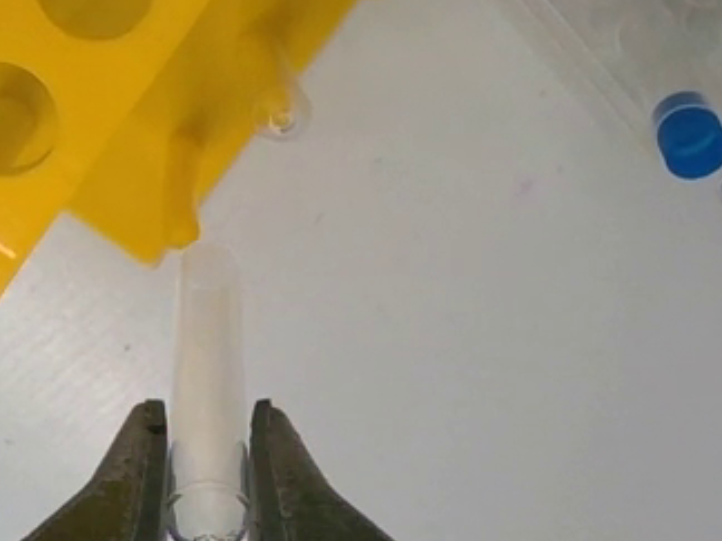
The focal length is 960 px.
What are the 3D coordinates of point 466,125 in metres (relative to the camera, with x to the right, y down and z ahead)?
(0.029, -0.041, 0.286)

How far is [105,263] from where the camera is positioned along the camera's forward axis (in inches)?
11.14

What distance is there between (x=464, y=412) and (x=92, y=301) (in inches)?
5.00

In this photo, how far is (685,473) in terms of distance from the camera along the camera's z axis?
1.138 feet

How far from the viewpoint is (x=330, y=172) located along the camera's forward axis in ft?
0.933

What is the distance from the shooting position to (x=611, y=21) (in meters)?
0.279

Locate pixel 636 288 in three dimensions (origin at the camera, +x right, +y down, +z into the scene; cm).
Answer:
(8.4, 0.6, 31.5)

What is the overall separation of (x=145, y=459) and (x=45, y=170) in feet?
0.291

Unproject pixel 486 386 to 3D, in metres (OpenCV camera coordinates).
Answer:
(0.040, 0.038, 0.321)

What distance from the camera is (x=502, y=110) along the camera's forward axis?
0.937 ft

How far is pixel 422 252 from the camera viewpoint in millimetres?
299

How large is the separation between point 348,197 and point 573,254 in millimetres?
73

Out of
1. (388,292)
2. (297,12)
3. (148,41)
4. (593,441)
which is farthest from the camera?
(593,441)

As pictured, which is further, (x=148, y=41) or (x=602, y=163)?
(x=602, y=163)

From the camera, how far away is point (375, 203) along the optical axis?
29.0cm

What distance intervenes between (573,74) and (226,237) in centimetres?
10.9

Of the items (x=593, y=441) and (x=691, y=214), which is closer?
(x=691, y=214)

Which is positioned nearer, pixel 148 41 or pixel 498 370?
pixel 148 41

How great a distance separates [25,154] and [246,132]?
0.298ft

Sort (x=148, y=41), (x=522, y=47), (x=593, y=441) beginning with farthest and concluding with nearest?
(x=593, y=441) > (x=522, y=47) > (x=148, y=41)

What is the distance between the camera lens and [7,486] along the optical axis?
0.306 metres

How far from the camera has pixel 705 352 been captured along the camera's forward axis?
32.9cm

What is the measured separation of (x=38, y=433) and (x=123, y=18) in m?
0.171
